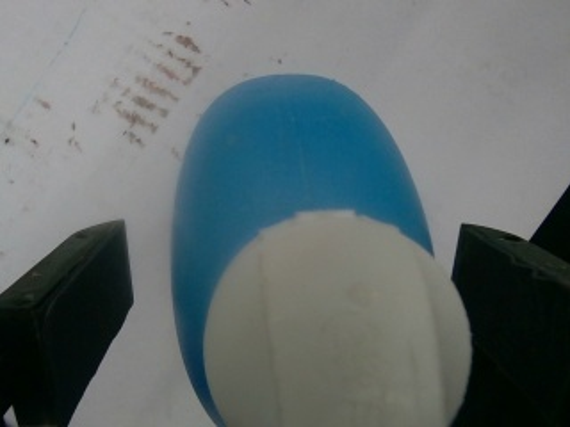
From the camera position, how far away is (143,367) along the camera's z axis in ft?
0.753

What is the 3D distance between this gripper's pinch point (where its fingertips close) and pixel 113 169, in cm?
15.7

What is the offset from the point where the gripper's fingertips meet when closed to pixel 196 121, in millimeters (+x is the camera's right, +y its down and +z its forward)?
(-53, -63, 117)

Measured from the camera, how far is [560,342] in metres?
0.069

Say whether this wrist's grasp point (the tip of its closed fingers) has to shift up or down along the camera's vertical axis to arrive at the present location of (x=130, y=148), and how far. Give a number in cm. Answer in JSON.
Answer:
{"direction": "up", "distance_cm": 4.7}

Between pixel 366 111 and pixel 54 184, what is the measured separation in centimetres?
19.3

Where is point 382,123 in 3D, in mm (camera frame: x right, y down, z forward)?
(57, -54, 238)

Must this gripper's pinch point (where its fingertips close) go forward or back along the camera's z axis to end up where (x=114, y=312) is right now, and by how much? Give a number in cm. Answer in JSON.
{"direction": "back", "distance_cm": 2.4}

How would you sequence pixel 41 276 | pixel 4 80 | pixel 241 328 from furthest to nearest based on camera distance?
pixel 4 80
pixel 41 276
pixel 241 328

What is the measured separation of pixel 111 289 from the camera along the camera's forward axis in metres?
0.087

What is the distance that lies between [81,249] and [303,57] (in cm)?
19.5

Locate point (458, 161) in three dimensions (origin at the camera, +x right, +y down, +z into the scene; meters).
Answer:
(0.105, -0.032, 0.246)

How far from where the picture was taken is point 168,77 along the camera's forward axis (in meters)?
0.229

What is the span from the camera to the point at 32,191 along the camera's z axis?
0.728ft

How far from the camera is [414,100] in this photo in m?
0.243

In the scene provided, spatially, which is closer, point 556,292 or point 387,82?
point 556,292

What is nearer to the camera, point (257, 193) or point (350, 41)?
point (257, 193)

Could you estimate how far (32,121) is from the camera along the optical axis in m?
0.222

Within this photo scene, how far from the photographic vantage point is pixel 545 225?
26.3 cm

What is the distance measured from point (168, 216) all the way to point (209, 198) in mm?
173

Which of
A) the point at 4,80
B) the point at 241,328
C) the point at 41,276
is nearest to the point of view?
the point at 241,328

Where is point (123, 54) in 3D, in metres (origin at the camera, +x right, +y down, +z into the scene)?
(-0.098, -0.097, 0.226)

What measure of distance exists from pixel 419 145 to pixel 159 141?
158 millimetres

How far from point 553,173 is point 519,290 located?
213 millimetres

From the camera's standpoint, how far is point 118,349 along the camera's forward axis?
228 mm

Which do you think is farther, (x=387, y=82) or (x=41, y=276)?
(x=387, y=82)

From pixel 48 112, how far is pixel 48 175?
3.8cm
